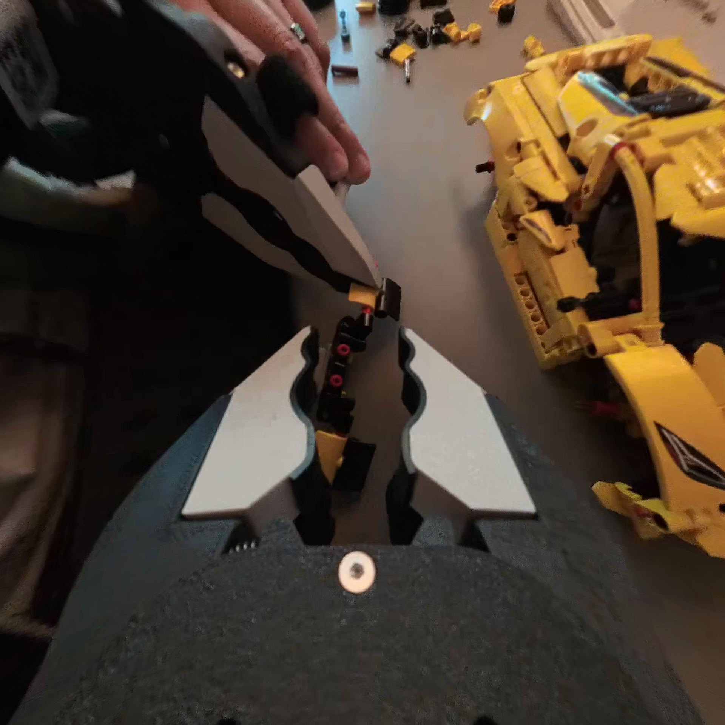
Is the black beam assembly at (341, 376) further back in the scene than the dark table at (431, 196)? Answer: Nope.
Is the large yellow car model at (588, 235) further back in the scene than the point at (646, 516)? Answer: Yep.
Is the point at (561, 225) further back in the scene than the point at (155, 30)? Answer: Yep.
